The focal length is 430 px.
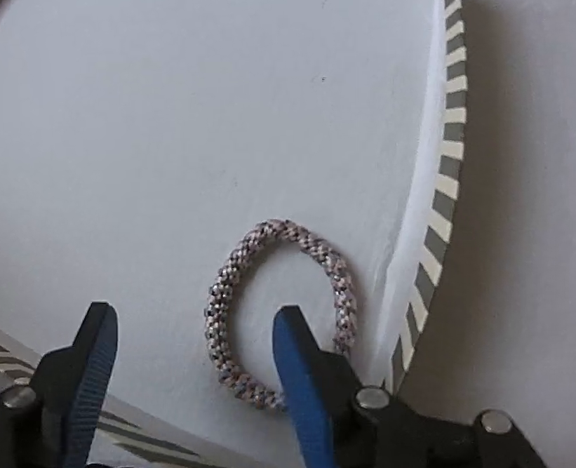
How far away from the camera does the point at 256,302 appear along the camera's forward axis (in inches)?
5.91

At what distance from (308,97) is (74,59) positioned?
0.135m

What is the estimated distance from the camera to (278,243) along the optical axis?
15.5 cm

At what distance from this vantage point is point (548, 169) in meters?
0.150

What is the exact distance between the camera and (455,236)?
0.149 meters

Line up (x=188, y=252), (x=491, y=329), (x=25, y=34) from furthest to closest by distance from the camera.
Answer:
(x=25, y=34)
(x=188, y=252)
(x=491, y=329)

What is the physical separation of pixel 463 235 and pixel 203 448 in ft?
0.380

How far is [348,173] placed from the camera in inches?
6.32

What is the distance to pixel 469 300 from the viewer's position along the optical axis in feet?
0.467

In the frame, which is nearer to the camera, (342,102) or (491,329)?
(491,329)

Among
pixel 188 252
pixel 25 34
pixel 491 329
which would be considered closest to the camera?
pixel 491 329

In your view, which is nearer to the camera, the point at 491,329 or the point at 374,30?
the point at 491,329

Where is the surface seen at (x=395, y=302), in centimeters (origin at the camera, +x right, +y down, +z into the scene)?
(3.7, 2.3, 14.1)

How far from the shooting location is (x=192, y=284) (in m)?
0.157

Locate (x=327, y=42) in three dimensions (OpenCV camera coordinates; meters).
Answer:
(0.021, -0.084, 0.179)

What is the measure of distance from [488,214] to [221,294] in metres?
0.103

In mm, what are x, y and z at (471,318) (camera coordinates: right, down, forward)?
(66, 30, 140)

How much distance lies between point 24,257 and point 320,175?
0.450 feet

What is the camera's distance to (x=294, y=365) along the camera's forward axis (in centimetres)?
10.1

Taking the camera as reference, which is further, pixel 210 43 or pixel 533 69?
pixel 210 43

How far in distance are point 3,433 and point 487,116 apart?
18.6 centimetres

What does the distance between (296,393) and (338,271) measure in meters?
0.054

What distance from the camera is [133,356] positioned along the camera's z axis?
0.151 metres
